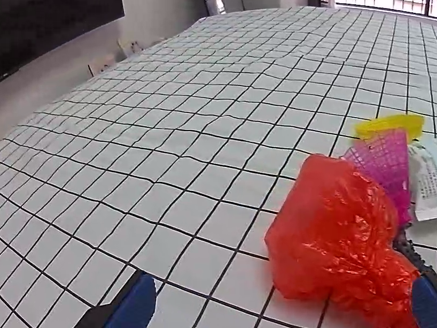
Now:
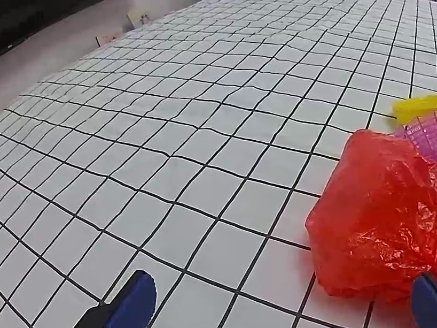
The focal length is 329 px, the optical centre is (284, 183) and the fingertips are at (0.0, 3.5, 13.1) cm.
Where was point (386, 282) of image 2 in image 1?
[329, 285]
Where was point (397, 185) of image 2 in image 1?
[336, 201]
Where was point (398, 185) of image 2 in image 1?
[337, 201]
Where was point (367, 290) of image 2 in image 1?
[319, 294]
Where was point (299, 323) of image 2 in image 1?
[260, 323]
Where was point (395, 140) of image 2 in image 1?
[336, 162]
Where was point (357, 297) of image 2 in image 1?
[311, 300]
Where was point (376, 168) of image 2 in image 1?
[320, 187]
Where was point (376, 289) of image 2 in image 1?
[326, 293]
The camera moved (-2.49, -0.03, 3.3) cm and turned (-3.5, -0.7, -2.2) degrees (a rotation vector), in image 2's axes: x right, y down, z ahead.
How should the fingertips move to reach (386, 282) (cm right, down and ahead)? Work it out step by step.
In image 1: (329, 285)
Lens distortion: too large to triangulate
Depth ≈ 15.6 cm
Right of the camera ≈ 5.2 cm
Down from the camera ≈ 5.0 cm
Offset = (right, down, depth) − fingertips = (5.2, 5.0, 15.6) − (0.0, 3.5, 13.1) = (5.2, 1.5, 2.5) cm
Between the fingers? no
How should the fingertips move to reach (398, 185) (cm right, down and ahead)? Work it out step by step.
In image 1: (337, 201)
Lens distortion: too large to triangulate
Depth ≈ 16.3 cm
Right of the camera ≈ 5.9 cm
Down from the camera ≈ 0.1 cm
Offset = (right, down, depth) − fingertips = (5.9, 0.1, 16.3) − (0.0, 3.5, 13.1) = (5.9, -3.4, 3.2) cm
Between the fingers? no
